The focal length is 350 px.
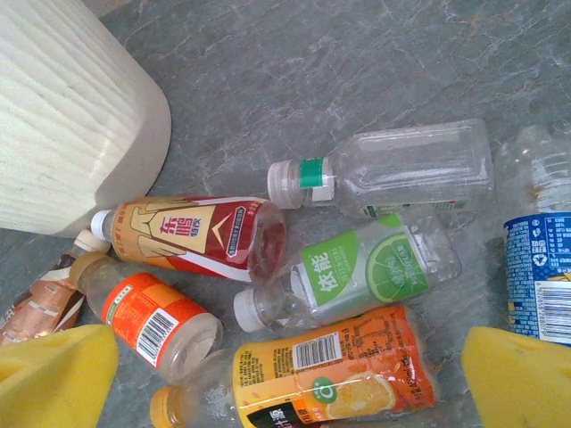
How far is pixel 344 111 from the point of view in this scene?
1.093 ft

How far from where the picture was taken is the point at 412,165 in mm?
239

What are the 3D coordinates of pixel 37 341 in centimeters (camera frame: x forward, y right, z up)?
(7.9, -5.8, -3.0)

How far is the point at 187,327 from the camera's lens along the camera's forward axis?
10.10 inches

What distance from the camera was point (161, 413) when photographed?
0.839 feet

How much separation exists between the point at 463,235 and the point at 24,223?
0.38m

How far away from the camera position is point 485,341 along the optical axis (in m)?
0.08

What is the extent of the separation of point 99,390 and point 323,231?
23.4 cm

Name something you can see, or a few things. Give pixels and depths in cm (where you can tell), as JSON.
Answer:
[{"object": "green neck band", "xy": [311, 173]}, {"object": "barcode", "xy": [156, 337], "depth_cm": 25.2}, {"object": "orange-juice bottle", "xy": [339, 366], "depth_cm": 21.4}, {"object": "lime-labelled bottle", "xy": [357, 272], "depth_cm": 23.0}, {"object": "red-and-gold bottle", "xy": [192, 234], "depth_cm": 26.9}]

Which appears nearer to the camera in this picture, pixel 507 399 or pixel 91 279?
pixel 507 399

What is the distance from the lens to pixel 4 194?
27.1cm

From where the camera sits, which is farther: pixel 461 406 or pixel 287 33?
pixel 287 33

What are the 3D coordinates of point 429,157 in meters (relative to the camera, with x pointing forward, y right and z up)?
(0.236, 0.096, 0.037)

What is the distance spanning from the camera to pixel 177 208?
283mm

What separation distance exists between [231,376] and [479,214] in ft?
0.72

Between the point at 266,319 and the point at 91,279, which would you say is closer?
the point at 266,319

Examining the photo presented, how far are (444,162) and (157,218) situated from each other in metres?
0.22

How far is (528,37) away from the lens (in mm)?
298
